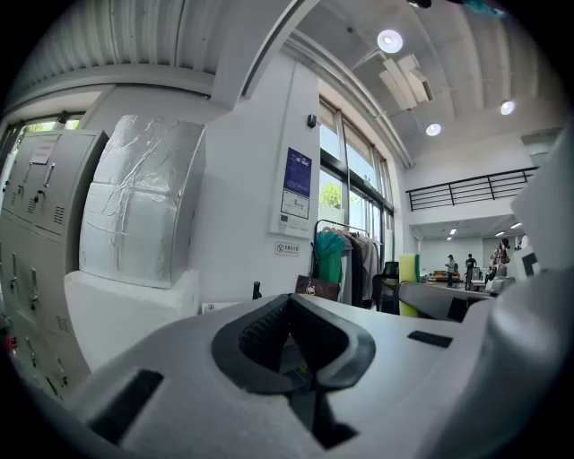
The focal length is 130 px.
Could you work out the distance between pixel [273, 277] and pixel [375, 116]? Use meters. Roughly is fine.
About 4.7 metres.
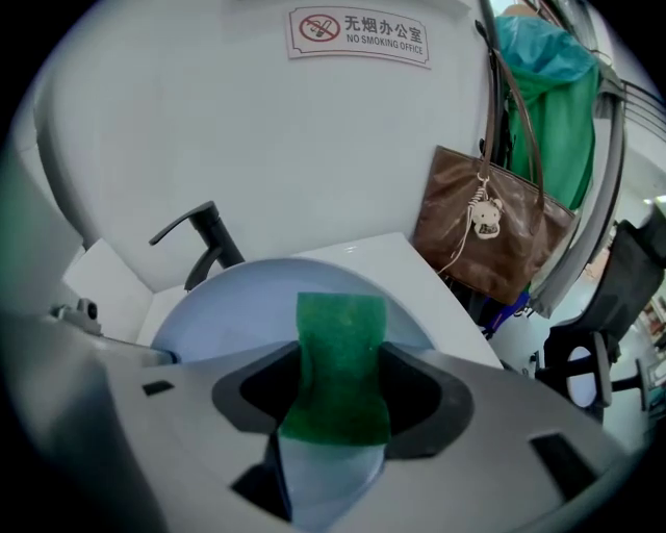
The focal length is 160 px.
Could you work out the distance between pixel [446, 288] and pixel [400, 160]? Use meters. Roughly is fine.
About 0.3 metres.
